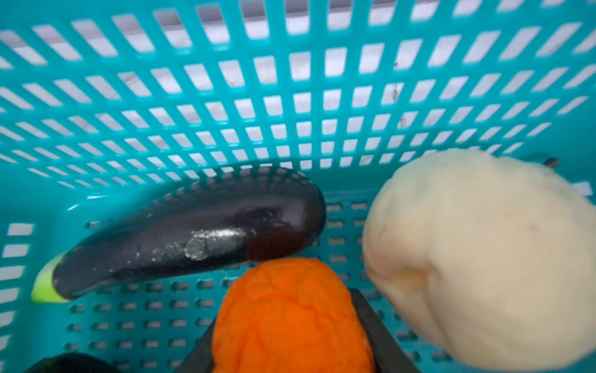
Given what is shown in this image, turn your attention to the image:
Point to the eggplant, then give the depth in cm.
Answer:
(193, 238), 8.8 cm

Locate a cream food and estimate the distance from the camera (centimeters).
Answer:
[483,258], 5.9 centimeters

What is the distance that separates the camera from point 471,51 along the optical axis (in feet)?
0.21

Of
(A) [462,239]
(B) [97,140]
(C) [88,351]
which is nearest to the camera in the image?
(A) [462,239]

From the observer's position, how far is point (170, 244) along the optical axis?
8.9 centimetres

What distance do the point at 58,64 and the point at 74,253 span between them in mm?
81

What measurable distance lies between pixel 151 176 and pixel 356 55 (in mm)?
115

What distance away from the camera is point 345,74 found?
0.216 feet

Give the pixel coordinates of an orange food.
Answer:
(290,316)

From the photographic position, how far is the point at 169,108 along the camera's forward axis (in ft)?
0.24

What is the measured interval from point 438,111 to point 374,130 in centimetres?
2.4

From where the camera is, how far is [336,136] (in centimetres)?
9.2

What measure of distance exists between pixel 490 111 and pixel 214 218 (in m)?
0.12

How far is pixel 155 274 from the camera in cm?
9.2

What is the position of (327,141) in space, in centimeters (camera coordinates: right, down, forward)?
(1.5, -1.6, 9.4)

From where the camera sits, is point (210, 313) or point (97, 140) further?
point (210, 313)

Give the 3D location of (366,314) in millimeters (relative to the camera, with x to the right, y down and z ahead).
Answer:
(26, 45, 75)

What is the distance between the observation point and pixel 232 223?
0.09 m

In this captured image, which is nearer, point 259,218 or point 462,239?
point 462,239

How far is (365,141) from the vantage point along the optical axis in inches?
3.76
